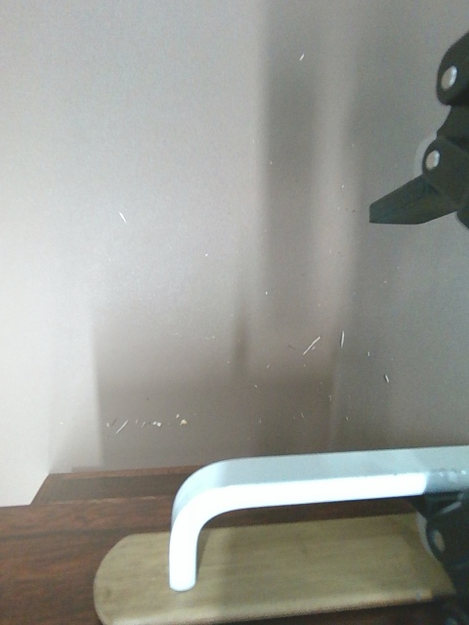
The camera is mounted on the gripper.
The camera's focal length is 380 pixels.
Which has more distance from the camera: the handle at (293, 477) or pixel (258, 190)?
pixel (258, 190)

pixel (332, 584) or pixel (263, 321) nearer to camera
pixel (332, 584)

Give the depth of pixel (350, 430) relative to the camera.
28.7 centimetres

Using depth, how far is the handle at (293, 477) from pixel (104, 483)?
18.9 centimetres

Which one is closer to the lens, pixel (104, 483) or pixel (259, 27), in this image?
pixel (259, 27)

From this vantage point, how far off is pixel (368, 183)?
24.7 centimetres

